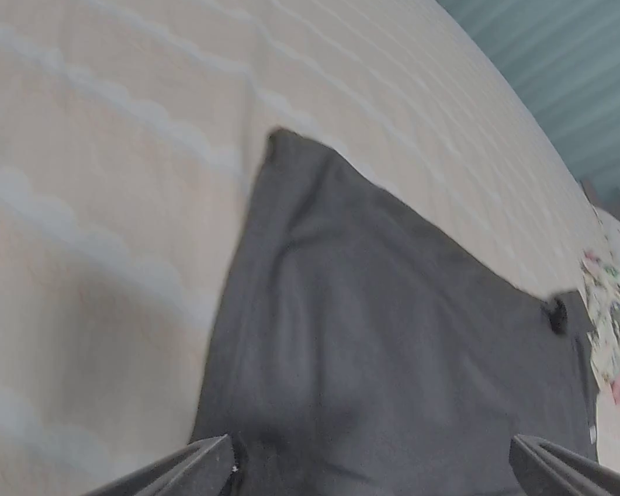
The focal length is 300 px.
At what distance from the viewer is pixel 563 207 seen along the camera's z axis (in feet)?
2.112

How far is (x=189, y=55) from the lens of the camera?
198 mm

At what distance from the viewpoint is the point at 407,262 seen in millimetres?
210

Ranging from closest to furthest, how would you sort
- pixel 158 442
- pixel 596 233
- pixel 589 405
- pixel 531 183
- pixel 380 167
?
pixel 158 442
pixel 380 167
pixel 589 405
pixel 531 183
pixel 596 233

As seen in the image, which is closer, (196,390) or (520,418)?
(196,390)

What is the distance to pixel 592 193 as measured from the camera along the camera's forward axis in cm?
130.3

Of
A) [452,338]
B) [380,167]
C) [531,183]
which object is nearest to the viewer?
[452,338]

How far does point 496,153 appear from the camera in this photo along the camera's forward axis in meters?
0.453

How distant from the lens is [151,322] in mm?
124

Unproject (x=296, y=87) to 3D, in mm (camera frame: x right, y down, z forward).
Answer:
(-14, -129, 238)

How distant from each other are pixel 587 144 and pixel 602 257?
0.851 metres

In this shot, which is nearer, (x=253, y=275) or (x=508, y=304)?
(x=253, y=275)

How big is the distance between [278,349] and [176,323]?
4.9 cm

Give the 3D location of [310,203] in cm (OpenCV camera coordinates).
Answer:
(0.0, -2.8, 19.0)

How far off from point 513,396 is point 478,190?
0.249 metres

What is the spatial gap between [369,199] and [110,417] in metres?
0.194

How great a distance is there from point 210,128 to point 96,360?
0.138 metres

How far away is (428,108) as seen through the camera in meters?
0.358

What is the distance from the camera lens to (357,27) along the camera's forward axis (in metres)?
0.362

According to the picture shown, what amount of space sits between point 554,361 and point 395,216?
1.001ft

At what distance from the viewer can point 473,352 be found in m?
0.213

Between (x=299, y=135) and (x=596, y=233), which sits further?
(x=596, y=233)

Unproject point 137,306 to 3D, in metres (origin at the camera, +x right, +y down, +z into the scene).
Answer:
(-0.075, 0.023, 0.124)
